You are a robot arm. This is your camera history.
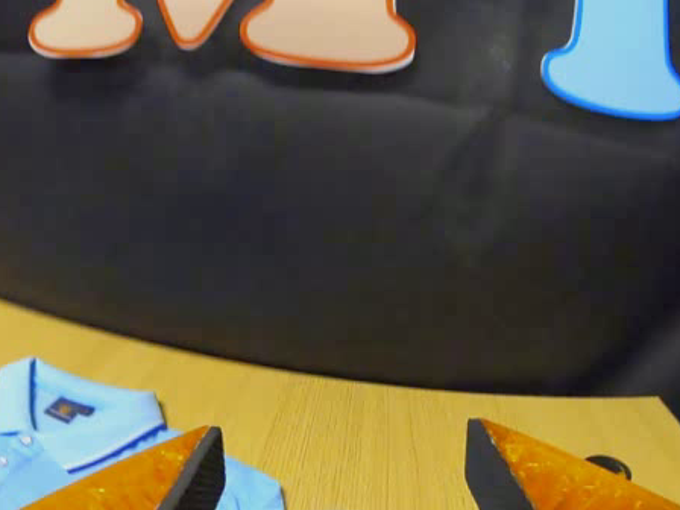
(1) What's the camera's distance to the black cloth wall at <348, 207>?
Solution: 423 millimeters
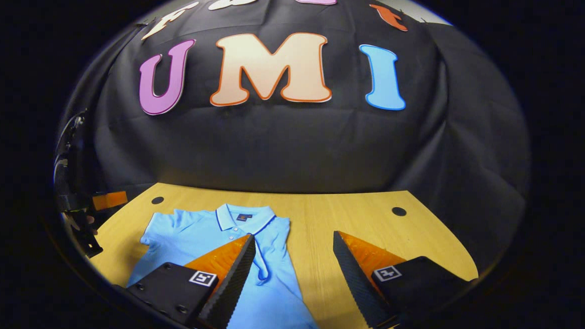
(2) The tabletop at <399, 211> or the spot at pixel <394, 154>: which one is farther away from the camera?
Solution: The spot at pixel <394, 154>
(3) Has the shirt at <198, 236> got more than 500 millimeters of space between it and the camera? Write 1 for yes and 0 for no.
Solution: 0
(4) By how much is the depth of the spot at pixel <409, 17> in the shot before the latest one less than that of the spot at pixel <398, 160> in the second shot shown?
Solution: 148 millimeters
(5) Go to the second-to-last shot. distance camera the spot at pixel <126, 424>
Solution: 360 millimeters
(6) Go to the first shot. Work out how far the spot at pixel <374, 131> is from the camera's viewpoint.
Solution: 399 millimeters
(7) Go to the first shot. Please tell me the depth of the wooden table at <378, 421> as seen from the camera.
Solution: 421 millimeters
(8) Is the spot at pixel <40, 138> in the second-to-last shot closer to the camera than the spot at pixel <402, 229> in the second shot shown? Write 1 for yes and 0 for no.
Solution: 0
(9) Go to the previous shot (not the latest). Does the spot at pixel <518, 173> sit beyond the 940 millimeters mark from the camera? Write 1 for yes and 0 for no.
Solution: 0
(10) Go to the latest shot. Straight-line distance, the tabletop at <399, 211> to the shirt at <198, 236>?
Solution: 576 millimeters
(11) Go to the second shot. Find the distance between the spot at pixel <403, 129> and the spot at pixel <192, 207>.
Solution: 777 millimeters
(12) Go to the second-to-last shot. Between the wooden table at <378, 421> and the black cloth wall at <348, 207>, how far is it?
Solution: 222 millimeters
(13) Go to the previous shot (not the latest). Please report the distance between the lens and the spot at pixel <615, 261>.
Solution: 438 millimeters
